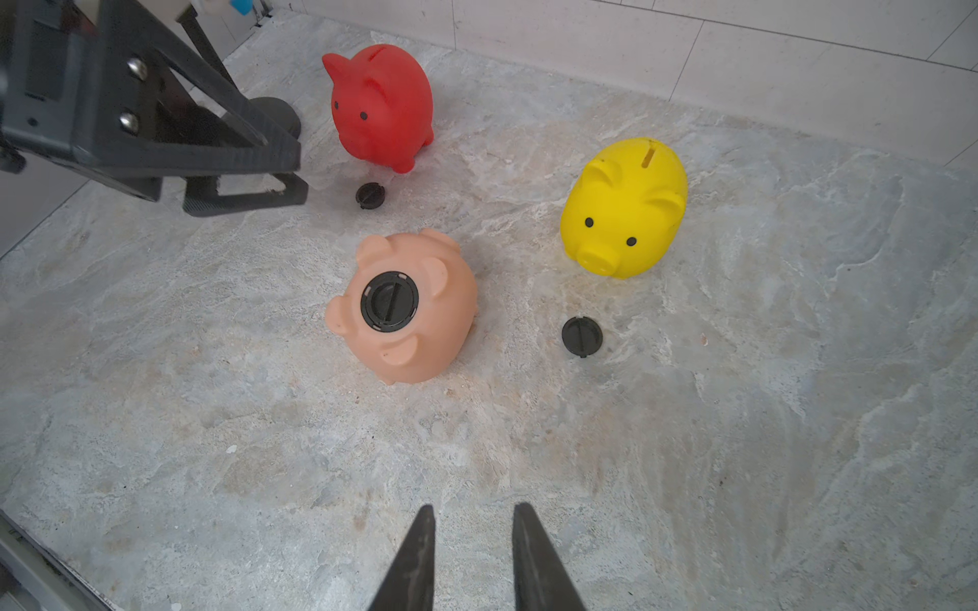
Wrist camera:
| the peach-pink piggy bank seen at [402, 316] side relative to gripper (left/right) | left |
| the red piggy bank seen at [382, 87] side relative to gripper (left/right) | left |
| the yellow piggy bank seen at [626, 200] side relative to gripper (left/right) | right |
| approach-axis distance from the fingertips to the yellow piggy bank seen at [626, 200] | 22.1 cm |
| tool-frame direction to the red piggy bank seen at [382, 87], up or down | up |
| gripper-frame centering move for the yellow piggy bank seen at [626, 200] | right: 11.9 cm, up: 4.8 cm |
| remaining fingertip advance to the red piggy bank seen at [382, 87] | 34.7 cm |
